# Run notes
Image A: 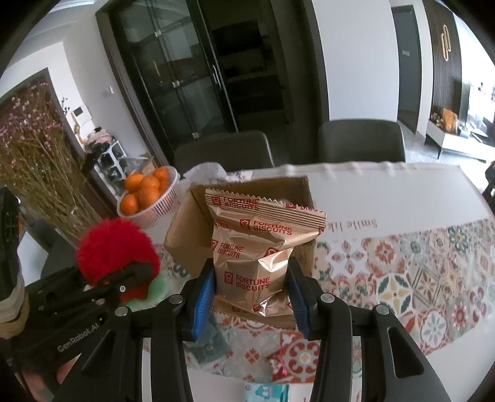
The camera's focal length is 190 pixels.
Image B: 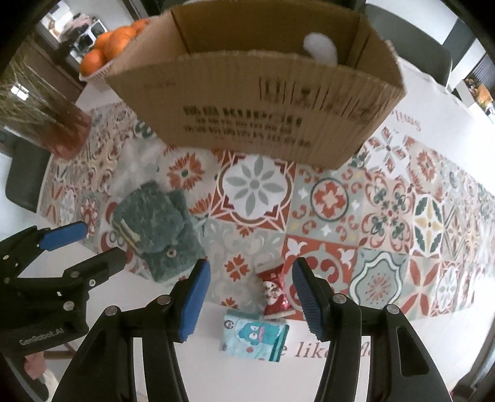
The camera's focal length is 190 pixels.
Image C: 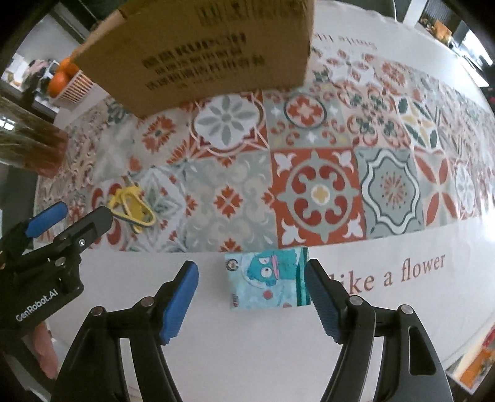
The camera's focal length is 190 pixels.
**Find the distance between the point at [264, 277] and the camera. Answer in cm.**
15.1 cm or so.

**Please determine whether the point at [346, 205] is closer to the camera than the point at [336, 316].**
nope

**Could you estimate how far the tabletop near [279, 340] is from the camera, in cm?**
The camera is 16.8 cm from the tabletop near [279, 340].

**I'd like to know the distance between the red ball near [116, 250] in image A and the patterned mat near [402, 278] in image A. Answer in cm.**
That's roughly 45.7 cm.

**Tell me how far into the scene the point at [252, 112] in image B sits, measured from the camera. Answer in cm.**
Depth: 13.9 cm.

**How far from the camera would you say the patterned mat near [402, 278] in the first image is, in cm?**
It's 28.1 cm away.

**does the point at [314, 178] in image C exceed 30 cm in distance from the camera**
nope

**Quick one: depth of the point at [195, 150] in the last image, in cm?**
The depth is 20.2 cm.

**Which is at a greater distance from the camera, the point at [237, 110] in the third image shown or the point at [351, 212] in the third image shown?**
Looks like the point at [237, 110] in the third image shown.

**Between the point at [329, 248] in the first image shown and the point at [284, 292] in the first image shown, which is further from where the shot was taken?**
That would be the point at [329, 248] in the first image shown.

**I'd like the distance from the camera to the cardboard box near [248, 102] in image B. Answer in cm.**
12.6 cm.

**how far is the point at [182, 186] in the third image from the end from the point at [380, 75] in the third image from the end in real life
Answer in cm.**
The distance is about 144.9 cm.

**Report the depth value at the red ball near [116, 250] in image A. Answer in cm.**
I'd estimate 11.5 cm.

